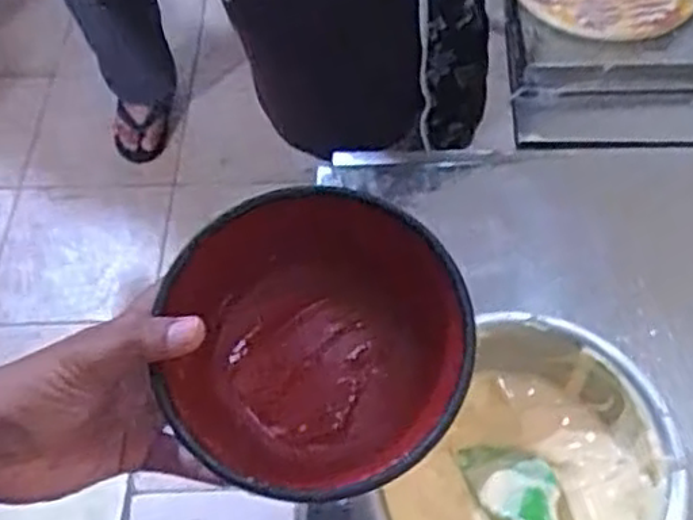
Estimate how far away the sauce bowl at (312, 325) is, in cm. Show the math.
Endpoints: (150, 370), (473, 370)
Actual size: about 15.6 cm
Size in the image = 473 - 150 = 323 px
Focal length: about 860 px
Depth = focal length * actual size / size in the image = 860 * 15.6 / 323 = 41.5 cm
